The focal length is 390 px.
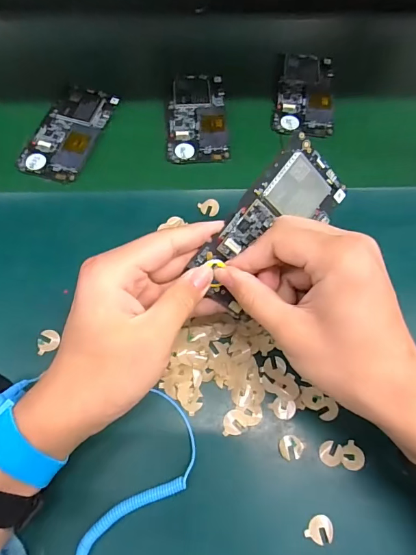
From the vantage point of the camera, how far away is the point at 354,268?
0.686 feet

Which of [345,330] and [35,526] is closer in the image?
[345,330]

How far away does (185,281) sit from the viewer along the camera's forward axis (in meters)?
0.257

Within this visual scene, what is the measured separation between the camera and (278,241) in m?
0.236

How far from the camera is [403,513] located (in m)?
0.280

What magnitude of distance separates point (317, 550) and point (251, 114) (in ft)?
1.329

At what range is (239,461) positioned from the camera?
0.292 m

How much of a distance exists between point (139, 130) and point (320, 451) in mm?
352

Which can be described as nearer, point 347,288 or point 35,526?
point 347,288

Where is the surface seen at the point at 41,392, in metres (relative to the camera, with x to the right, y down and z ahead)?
(-0.098, 0.068, 0.232)

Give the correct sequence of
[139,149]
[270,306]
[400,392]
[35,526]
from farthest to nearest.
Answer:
[139,149] > [35,526] > [270,306] > [400,392]

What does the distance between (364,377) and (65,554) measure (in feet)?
0.782

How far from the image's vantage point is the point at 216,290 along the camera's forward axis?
280mm

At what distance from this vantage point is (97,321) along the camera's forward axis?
221 mm

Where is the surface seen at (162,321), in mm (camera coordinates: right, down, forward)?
(-27, 26, 231)

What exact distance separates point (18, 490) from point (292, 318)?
0.614 feet

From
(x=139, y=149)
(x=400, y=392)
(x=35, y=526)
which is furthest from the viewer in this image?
(x=139, y=149)

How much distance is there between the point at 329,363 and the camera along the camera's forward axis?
221 mm

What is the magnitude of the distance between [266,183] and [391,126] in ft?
1.474

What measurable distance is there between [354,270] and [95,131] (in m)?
0.327

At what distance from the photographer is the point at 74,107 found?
43.0 centimetres

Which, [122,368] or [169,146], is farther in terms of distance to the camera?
[169,146]

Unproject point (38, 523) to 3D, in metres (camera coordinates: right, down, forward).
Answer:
(-0.119, 0.172, 0.275)
